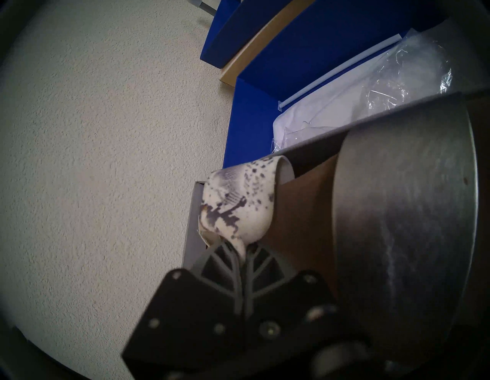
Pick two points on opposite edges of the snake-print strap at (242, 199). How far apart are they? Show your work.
True size ≈ 4.6 cm
Edges: (206, 181), (273, 214)
Size in pixels = √((273 − 206)² + (214 − 181)²) = 75 px
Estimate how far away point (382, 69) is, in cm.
14.7
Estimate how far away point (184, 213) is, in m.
0.275
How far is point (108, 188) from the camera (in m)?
0.218
